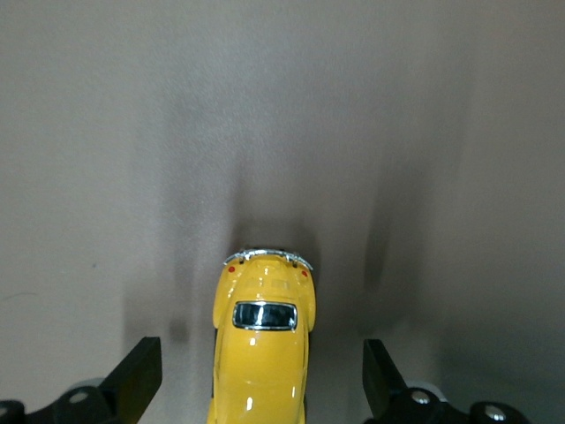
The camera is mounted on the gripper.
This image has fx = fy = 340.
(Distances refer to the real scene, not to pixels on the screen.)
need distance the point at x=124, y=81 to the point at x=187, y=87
2.7cm.
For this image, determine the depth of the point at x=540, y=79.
15.3cm.
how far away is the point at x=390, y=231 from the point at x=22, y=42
18.0cm.
